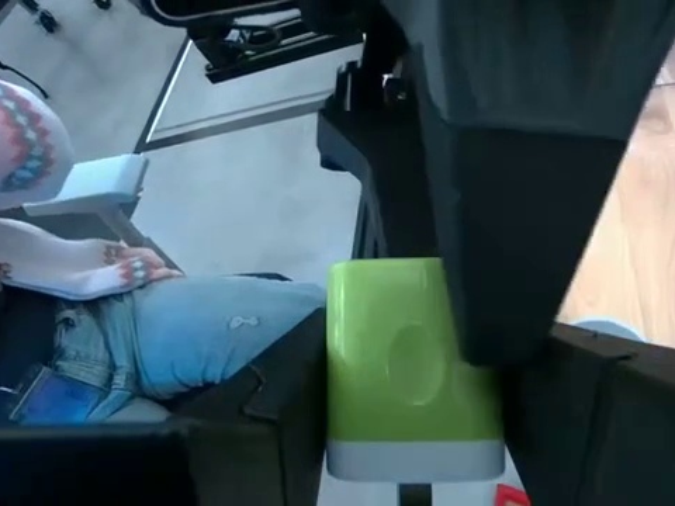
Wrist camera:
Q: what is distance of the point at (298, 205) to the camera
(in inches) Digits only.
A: 64.1
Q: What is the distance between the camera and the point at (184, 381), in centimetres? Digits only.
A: 74.3
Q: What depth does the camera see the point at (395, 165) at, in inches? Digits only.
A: 5.1
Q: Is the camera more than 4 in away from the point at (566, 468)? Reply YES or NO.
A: NO
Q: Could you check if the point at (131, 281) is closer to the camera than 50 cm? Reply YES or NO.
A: NO
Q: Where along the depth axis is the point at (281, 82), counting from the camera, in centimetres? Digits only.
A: 215.3
